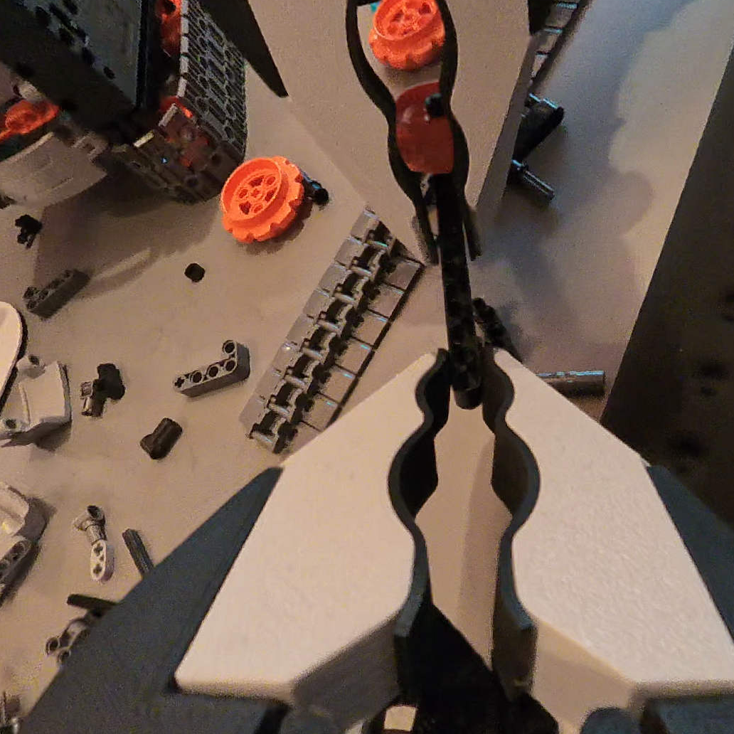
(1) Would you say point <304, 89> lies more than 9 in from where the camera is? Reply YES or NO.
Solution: NO
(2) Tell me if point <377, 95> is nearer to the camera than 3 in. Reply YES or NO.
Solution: NO
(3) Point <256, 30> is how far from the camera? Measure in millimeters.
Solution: 146 mm
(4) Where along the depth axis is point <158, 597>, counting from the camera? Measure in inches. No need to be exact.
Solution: 3 in
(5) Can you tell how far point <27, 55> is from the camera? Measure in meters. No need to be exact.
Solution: 0.23 m
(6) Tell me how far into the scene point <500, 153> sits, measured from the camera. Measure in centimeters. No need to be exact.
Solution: 16 cm
